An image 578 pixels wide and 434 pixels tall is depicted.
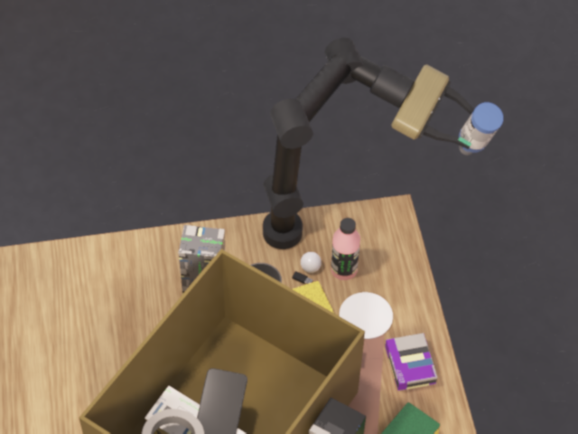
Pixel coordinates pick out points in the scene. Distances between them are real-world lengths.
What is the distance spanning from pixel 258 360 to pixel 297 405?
0.118m

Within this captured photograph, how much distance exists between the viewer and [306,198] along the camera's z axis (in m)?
3.692

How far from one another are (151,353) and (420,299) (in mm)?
566

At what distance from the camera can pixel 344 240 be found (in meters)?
2.495

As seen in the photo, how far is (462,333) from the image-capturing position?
11.316 feet

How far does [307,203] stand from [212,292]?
1.293 metres

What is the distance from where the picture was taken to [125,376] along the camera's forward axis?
2243 mm

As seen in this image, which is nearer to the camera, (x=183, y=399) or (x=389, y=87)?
(x=183, y=399)

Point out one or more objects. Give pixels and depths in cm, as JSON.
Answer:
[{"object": "ball", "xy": [311, 262], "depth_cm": 257.1}, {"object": "coaster", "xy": [368, 314], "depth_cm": 254.3}]

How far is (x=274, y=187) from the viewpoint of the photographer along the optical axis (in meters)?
2.510

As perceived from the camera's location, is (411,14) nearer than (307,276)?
No

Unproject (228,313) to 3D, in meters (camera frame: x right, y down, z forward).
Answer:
(-0.113, 0.181, 2.514)

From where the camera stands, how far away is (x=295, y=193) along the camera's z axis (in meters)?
2.518

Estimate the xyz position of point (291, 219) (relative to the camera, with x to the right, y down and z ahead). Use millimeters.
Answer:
(4, 4, 2584)

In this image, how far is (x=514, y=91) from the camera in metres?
3.931

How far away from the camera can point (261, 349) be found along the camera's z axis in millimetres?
2495

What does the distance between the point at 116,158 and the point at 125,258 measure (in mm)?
1186

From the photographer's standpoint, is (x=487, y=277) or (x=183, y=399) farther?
(x=487, y=277)
